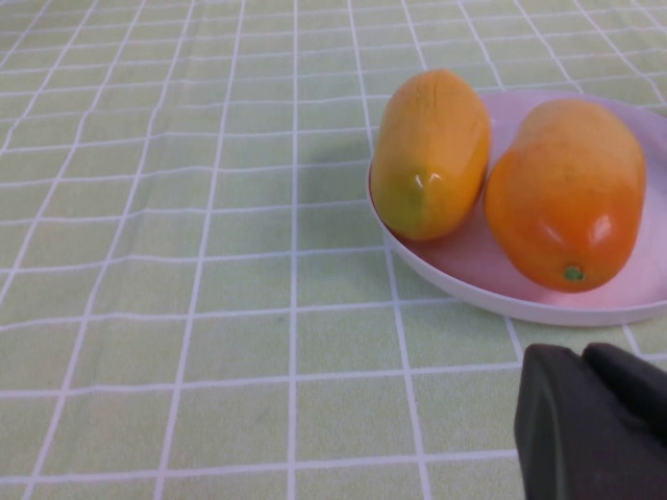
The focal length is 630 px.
For this image, determine the depth of the pink plate @ (469,282). Round it.
Answer:
12 in
what depth is point (509,234) at
Round it.
Answer:
11 in
What distance is point (579,397) from the camera at? Round it.
Answer:
4 in
nearer the camera? point (351,453) or point (559,422)
Answer:
Point (559,422)
Point (438,179) — depth? Round it.
Answer:
11 in
